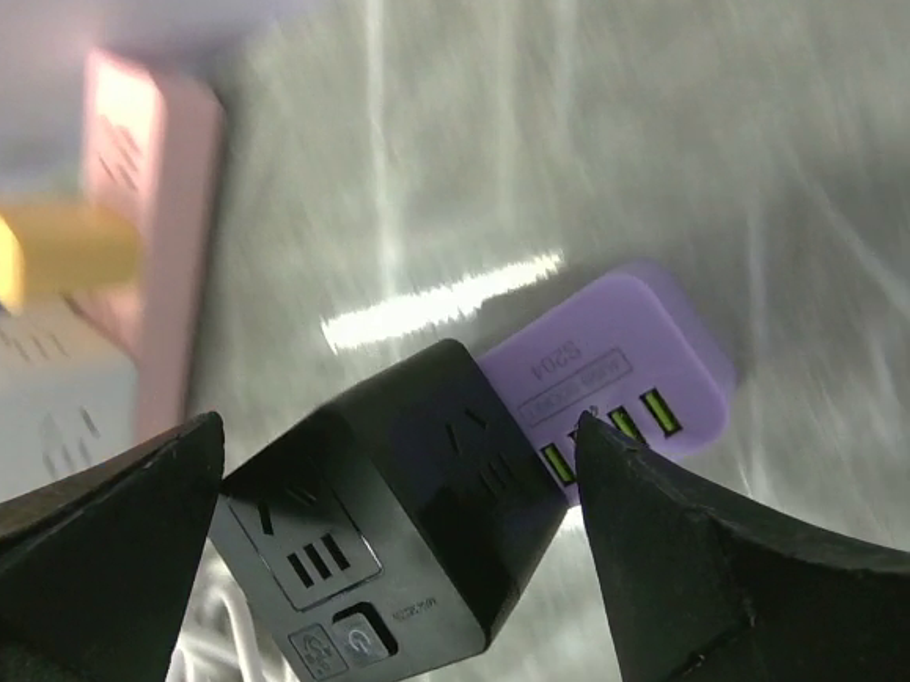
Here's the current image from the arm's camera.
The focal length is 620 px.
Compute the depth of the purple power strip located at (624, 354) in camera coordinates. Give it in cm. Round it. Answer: 15 centimetres
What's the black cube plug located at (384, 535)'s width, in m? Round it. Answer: 0.08 metres
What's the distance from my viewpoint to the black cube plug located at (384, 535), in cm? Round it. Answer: 12 centimetres
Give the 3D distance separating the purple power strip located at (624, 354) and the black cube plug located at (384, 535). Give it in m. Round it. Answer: 0.07 metres
